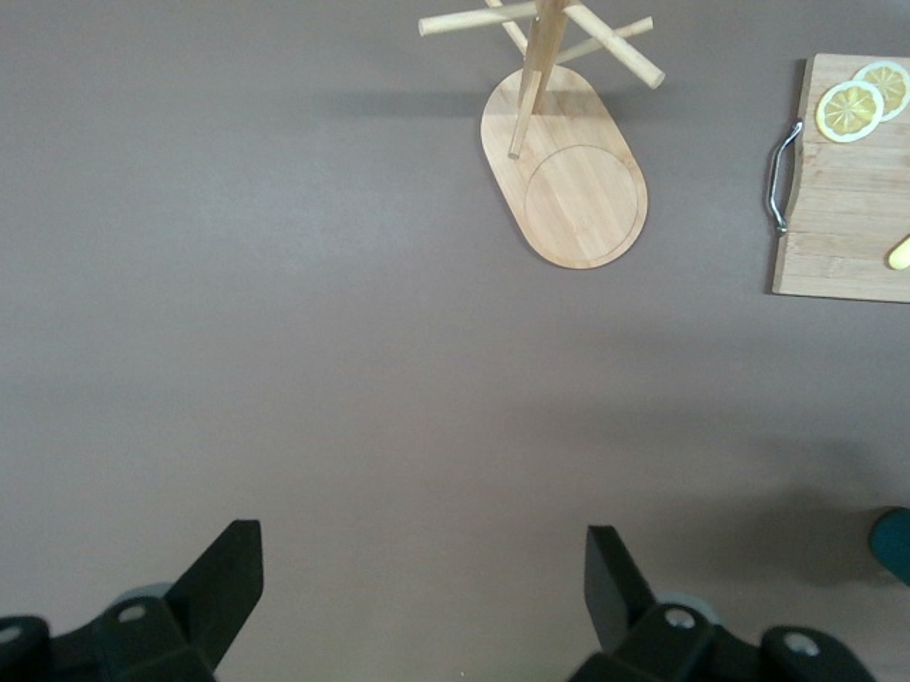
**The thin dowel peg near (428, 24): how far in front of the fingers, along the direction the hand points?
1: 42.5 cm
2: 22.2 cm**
2: 22.2 cm

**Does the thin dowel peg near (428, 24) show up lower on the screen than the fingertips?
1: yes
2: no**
2: no

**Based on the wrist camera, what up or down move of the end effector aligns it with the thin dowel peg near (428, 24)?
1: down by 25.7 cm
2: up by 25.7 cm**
2: up by 25.7 cm

